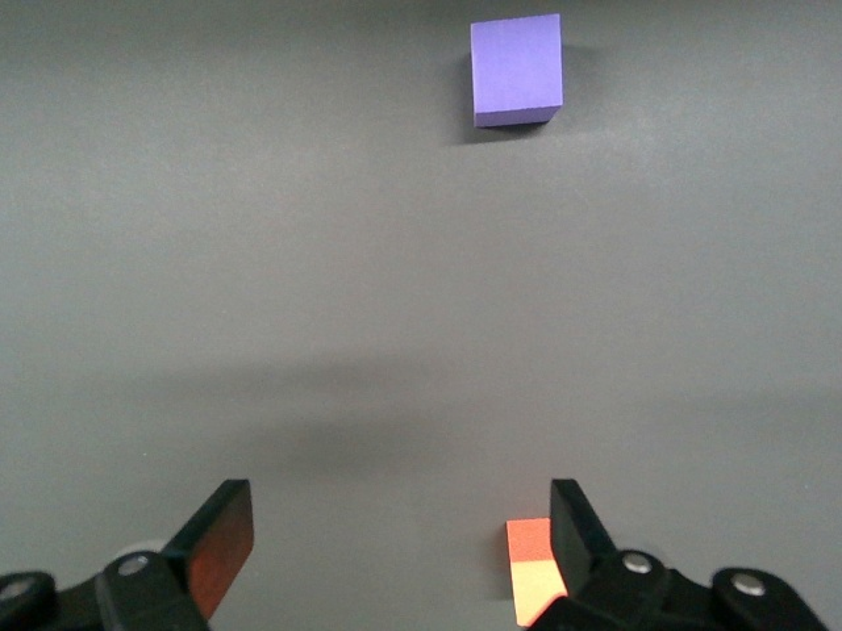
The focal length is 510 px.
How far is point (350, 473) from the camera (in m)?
0.485
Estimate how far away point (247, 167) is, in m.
0.438
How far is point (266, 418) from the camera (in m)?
0.482
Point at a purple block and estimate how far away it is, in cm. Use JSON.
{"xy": [516, 53], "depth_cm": 35.2}
